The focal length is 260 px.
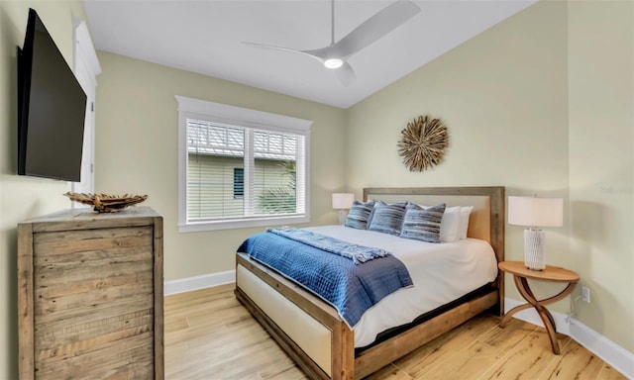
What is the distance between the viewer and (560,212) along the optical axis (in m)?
2.06

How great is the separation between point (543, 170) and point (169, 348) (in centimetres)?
361

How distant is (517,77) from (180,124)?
3.81 metres

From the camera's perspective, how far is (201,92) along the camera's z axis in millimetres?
3463

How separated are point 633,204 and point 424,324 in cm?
168

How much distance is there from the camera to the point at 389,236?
9.65 ft

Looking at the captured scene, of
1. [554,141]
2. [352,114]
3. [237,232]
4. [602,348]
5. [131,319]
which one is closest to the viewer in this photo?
[131,319]

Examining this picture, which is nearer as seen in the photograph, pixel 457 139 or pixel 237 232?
pixel 457 139

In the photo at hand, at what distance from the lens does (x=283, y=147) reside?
420 cm

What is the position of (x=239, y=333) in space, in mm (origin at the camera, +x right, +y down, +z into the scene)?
(-694, 1287, 2316)

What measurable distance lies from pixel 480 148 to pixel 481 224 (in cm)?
83

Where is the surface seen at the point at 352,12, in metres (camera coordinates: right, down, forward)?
(0.32, -1.60, 2.34)

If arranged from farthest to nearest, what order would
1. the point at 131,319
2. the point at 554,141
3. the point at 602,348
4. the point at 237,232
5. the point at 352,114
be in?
the point at 352,114
the point at 237,232
the point at 554,141
the point at 602,348
the point at 131,319

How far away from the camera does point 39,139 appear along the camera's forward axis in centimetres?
115

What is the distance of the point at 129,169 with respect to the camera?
9.91ft

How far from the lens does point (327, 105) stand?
470cm

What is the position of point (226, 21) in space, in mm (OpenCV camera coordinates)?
(-856, -1595, 2451)

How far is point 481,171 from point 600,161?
950 millimetres

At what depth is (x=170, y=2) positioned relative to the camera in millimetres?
2221

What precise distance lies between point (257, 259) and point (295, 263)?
28.3 inches

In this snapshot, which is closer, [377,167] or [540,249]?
[540,249]

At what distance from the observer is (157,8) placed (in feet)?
7.51

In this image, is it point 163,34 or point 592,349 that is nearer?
point 592,349
